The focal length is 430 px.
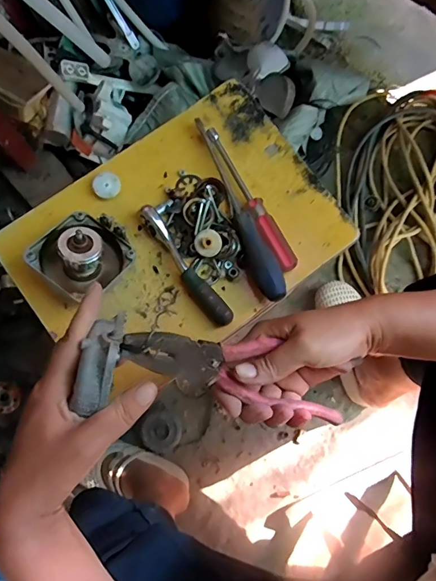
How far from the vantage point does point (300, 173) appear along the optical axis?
1.604 feet

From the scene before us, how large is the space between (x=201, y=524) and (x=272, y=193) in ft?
2.091

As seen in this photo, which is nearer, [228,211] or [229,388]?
[229,388]

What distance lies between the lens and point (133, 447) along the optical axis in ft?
2.645

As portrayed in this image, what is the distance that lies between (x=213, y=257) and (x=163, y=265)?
0.054m

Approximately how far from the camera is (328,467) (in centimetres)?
82.7

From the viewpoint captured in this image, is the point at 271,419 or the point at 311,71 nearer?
the point at 271,419

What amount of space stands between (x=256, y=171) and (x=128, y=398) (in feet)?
0.984

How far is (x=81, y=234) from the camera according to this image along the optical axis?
1.333ft

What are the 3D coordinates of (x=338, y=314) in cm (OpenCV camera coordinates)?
(9.5, 1.9, 34.1)

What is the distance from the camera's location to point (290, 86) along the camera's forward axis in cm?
84.2

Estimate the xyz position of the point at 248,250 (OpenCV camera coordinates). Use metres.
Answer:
(0.032, -0.041, 0.447)

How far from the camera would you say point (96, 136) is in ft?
2.813

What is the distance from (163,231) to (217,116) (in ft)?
0.501

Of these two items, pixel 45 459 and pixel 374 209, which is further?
pixel 374 209

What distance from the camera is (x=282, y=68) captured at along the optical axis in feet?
2.800

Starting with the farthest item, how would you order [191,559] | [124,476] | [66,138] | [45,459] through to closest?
[66,138], [124,476], [191,559], [45,459]

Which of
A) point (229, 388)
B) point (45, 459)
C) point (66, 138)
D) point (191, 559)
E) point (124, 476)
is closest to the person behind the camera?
point (45, 459)

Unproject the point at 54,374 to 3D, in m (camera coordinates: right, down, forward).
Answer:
(-0.117, 0.060, 0.309)

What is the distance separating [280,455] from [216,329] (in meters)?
0.488

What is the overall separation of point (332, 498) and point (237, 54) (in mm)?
889

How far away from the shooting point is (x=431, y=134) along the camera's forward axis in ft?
3.240

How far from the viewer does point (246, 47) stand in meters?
0.899
